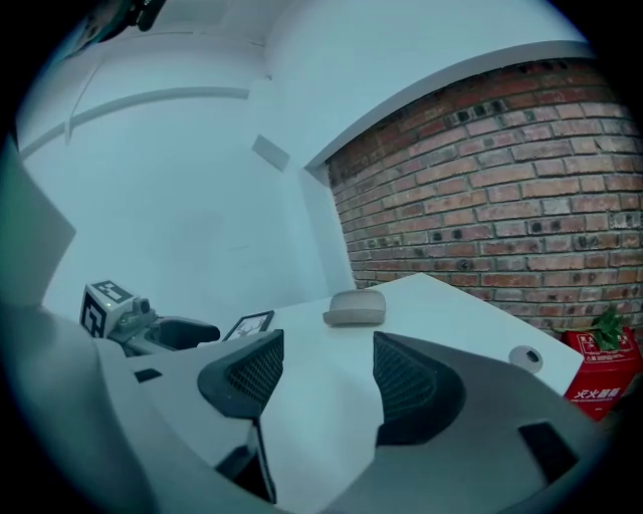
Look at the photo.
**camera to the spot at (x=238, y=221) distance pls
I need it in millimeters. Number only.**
703

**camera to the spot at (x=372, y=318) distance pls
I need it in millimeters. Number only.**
340

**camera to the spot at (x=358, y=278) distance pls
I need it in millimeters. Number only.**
901

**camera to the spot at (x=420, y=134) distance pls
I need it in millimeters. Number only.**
430

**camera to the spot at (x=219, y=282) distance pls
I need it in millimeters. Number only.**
639

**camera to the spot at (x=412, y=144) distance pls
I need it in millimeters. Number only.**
468

